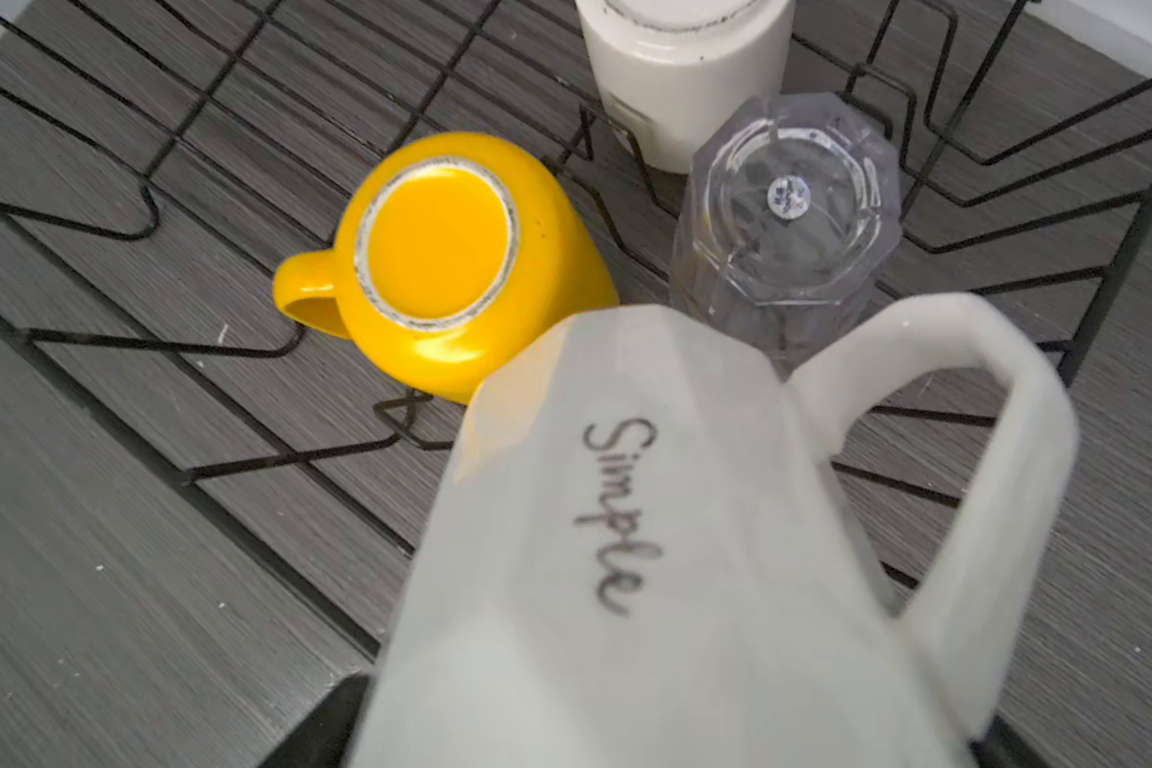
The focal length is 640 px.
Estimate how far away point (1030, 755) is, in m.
0.084
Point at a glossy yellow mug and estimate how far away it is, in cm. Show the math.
Location: (446, 257)
Opposite edges: (341, 338), (563, 191)
Span in pixels = √((563 - 341)² + (338 - 191)²) = 266 px
Physical span ≈ 8.0 cm
Depth = focal length × physical span / span in pixels = 640 × 8.0 / 266 = 19.2 cm
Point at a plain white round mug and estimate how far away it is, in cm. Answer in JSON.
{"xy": [681, 12], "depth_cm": 21.2}
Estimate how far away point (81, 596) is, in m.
0.308
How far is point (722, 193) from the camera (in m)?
0.191
